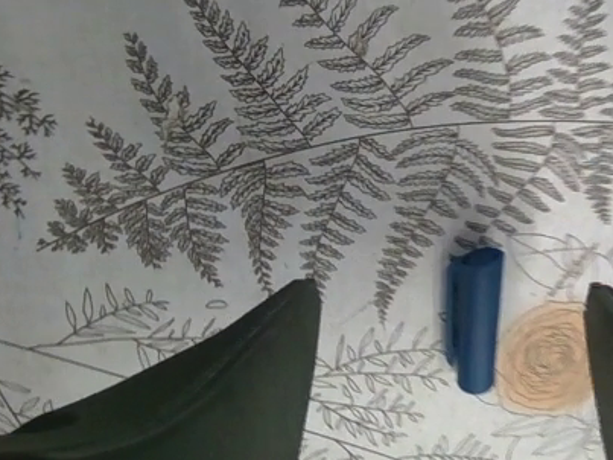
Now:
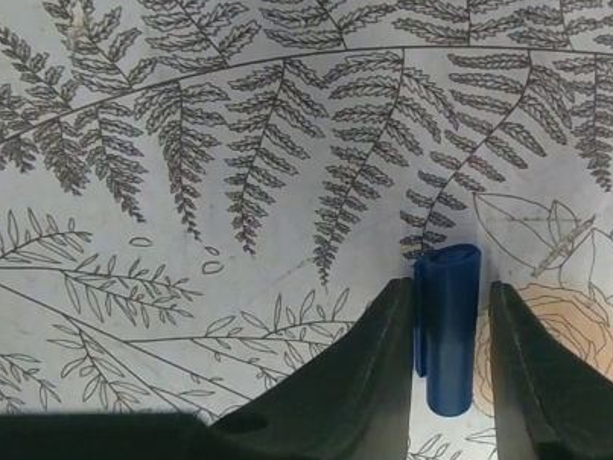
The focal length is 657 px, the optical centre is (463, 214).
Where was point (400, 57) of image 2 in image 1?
[455, 132]
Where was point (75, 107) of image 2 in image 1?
[163, 189]
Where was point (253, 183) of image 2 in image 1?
[325, 243]
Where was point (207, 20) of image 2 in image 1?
[294, 109]
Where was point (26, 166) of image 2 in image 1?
[108, 246]
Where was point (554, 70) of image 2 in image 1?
[571, 136]
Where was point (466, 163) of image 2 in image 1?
[503, 212]
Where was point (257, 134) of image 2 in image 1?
[332, 201]
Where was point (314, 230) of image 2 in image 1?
[376, 277]
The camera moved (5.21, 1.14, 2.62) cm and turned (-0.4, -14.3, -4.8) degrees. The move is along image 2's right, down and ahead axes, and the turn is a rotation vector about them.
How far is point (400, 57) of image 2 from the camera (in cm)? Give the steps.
Same point in image 1: (455, 132)
Lens distortion: small
With the camera's turn undone = (455, 132) rotated by (0.4, 14.3, 4.8) degrees = (629, 131)
Shift in x = 629 − 400 = 229 px
Pixels from centre = 629 − 463 = 166 px
Depth = (focal length × move right − pixels from centre × move ahead) / shift = (657 × 5.21 − 166 × 2.62) / 229 = (3422.97 − 434.92) / 229 = 2988.05 / 229 = 13.0 cm
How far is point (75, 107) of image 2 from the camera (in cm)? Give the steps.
Same point in image 1: (163, 189)
Lens distortion: small
With the camera's turn undone = (163, 189) rotated by (0.4, 14.3, 4.8) degrees = (347, 170)
Shift in x = 347 − 75 = 272 px
Pixels from centre = 347 − 463 = -116 px
Depth = (focal length × move right − pixels from centre × move ahead) / shift = (657 × 5.21 − (-116) × 2.62) / 272 = (3422.97 − (-303.92)) / 272 = 3726.89 / 272 = 13.7 cm
